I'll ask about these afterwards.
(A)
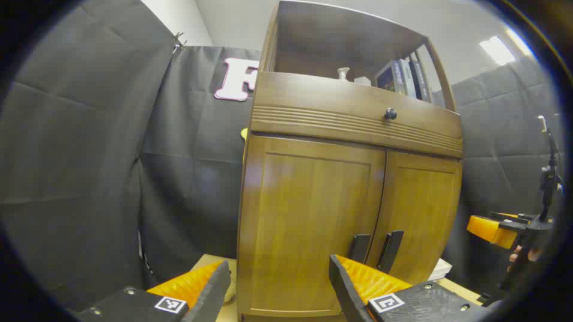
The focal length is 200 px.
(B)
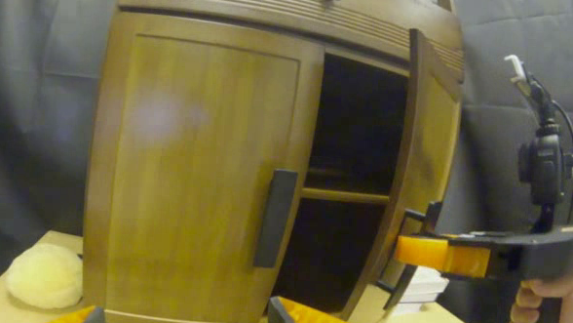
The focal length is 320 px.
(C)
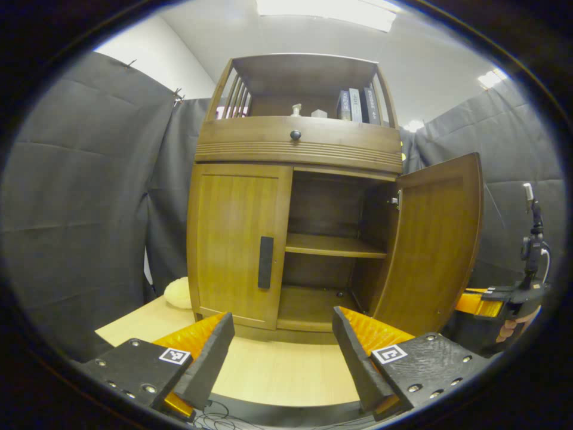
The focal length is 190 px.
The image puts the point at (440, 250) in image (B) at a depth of 30.2 centimetres.
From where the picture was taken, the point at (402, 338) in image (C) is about 7.5 centimetres away.
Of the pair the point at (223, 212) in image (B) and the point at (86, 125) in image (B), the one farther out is the point at (86, 125) in image (B).
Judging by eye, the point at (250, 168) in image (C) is 51.3 centimetres from the camera.
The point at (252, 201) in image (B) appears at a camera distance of 38.8 centimetres.
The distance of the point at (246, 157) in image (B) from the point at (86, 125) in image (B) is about 62.5 centimetres.
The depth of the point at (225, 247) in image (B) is 38.8 centimetres.
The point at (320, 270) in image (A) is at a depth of 33.1 centimetres.
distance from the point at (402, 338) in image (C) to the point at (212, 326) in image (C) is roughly 12.5 centimetres
